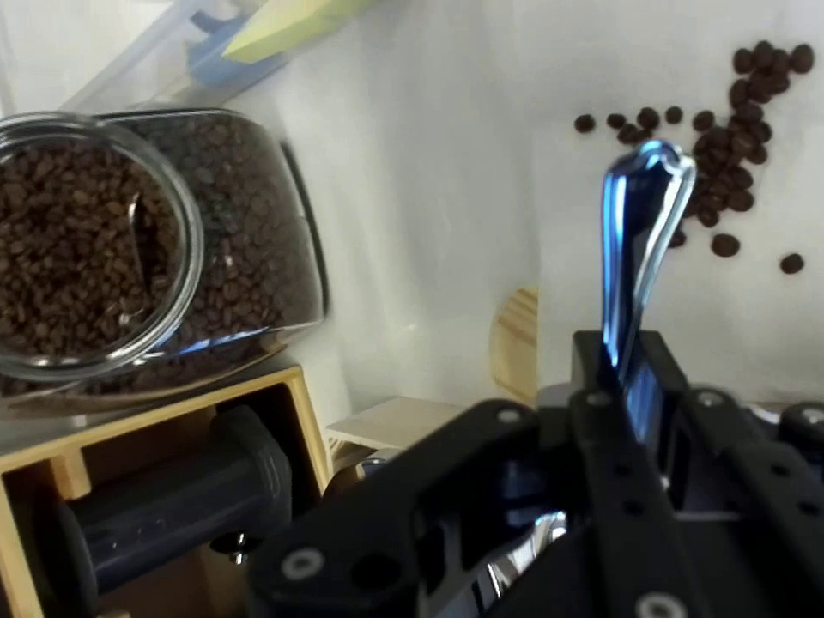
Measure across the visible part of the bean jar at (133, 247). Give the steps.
Actual size ≈ 15.6 cm
Edge pixels: (131, 112), (137, 401)
Size in pixels = sqrt((137 - 131)^2 + (401 - 112)^2) = 289 px
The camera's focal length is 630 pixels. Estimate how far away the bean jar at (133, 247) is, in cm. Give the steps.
Depth = focal length * actual size / size in pixels = 630 * 15.6 / 289 = 34.0 cm
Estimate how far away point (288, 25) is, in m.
0.35
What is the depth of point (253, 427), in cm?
43.9
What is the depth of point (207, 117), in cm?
35.1
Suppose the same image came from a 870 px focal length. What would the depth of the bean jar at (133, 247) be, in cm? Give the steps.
Depth = focal length * actual size / size in pixels = 870 * 15.6 / 289 = 47.0 cm
